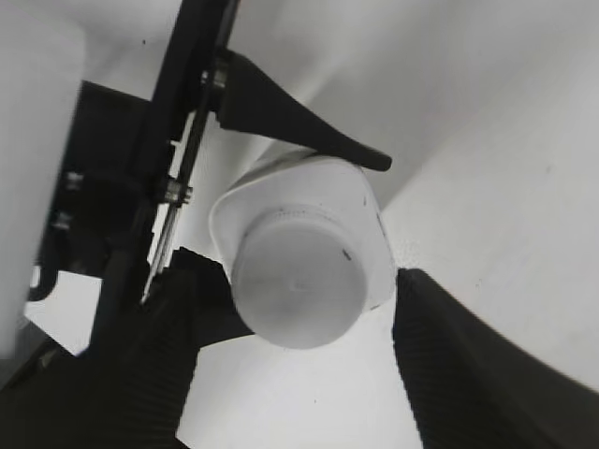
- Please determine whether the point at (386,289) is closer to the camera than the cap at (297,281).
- no
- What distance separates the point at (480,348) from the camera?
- Roughly 8.1 cm from the viewpoint.
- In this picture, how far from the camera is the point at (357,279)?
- About 12.7 cm.
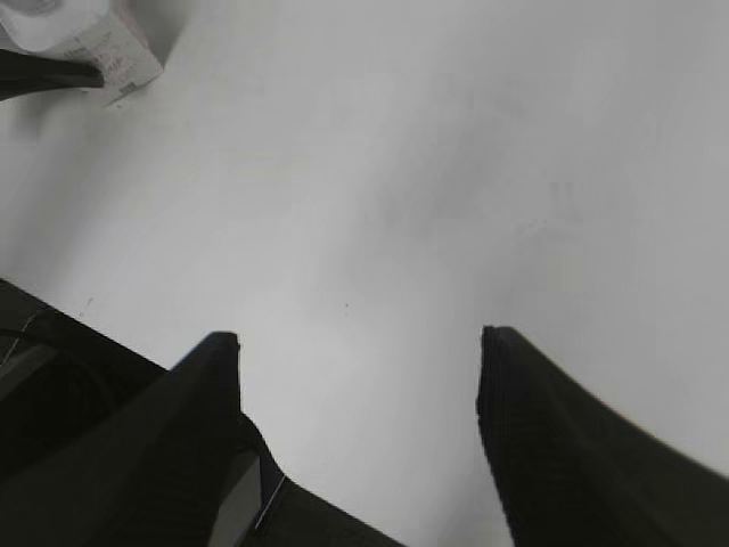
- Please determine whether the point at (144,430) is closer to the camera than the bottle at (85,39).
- yes
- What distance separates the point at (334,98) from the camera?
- Roughly 39.5 cm from the viewpoint.
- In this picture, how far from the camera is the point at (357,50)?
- About 39.7 cm.
